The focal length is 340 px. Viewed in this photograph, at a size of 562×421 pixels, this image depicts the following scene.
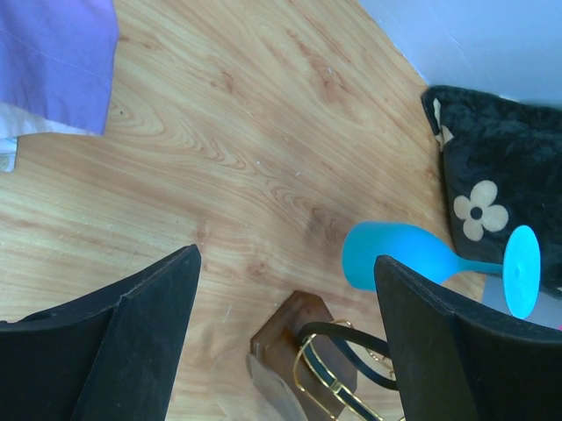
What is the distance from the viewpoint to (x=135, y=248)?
1.099 feet

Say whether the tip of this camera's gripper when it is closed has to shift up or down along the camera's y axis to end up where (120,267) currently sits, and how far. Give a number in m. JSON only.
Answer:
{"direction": "down", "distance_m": 0.033}

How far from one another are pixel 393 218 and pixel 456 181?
6.08 inches

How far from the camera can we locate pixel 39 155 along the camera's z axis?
11.14 inches

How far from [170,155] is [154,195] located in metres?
0.044

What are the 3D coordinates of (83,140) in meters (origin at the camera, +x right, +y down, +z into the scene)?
(-0.181, -0.065, 0.303)

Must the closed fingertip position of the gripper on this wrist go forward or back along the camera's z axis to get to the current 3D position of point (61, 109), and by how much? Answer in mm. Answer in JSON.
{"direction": "forward", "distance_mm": 121}

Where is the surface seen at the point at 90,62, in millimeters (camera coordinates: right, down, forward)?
(-160, -123, 276)

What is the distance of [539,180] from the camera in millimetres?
552

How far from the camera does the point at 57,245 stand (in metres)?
0.294

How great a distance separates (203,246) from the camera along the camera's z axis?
0.380m

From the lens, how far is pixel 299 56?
453 mm

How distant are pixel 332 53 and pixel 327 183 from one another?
0.618ft

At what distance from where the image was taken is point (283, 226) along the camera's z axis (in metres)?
0.449

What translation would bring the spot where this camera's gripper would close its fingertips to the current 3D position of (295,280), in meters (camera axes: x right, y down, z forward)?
(0.013, 0.072, 0.317)

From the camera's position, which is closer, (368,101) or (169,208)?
(169,208)

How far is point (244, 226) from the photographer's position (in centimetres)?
41.2

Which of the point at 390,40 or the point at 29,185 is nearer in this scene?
the point at 29,185

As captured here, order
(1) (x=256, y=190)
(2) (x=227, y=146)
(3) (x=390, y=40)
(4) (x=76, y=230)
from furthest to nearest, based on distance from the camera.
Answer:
(3) (x=390, y=40), (1) (x=256, y=190), (2) (x=227, y=146), (4) (x=76, y=230)

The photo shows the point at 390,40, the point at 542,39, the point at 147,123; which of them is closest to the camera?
the point at 147,123

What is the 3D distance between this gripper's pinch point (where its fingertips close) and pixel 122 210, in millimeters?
236

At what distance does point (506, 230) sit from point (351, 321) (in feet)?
1.039

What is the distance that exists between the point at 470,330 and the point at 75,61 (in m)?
0.321

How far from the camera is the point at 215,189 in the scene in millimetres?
386

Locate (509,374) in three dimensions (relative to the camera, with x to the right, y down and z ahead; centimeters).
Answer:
(3.8, 2.7, 5.8)

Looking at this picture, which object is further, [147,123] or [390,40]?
[390,40]

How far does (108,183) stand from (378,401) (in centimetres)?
56.4
